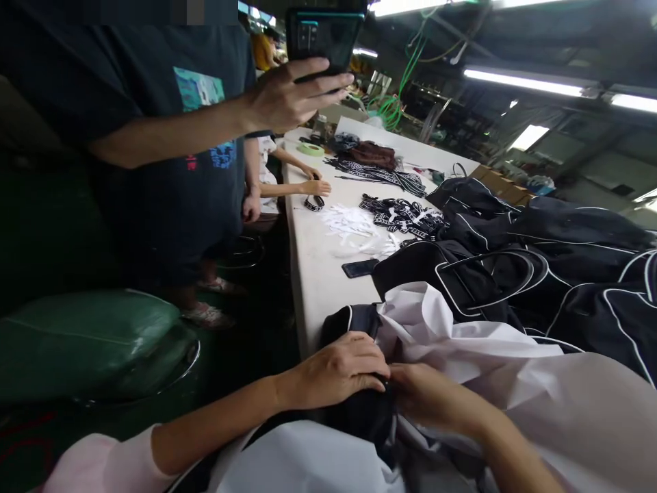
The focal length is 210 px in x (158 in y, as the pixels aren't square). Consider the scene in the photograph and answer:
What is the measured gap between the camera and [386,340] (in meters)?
0.37

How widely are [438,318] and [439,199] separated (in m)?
1.43

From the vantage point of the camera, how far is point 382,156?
156.1 centimetres

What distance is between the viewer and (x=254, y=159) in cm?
75.5

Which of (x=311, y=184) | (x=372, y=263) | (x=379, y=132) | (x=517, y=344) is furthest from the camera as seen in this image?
(x=379, y=132)

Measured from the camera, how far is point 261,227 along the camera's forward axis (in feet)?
4.12

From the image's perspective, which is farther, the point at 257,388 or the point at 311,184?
the point at 311,184

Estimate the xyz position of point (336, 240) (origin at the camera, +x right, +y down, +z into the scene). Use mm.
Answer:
(39, -35, 898)

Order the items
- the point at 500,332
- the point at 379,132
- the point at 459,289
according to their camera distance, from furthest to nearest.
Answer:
the point at 379,132 > the point at 459,289 > the point at 500,332

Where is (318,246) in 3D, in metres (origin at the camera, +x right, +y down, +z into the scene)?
(-0.033, -0.001, 0.851)

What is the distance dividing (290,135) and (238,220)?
139.0cm

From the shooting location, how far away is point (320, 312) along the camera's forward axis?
2.071 feet

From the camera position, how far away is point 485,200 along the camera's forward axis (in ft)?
3.73

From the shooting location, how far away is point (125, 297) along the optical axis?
2.547ft

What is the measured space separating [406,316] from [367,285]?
0.36m

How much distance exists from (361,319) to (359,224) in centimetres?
72.9

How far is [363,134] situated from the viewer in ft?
5.60

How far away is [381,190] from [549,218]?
92.7cm

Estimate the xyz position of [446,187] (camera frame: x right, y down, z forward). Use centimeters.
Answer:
(83.2, -55.9, 138.1)

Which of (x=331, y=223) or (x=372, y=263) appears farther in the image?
(x=331, y=223)

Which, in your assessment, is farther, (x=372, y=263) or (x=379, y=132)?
(x=379, y=132)

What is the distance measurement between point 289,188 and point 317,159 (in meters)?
0.81

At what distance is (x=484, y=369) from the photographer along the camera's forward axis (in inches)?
10.18
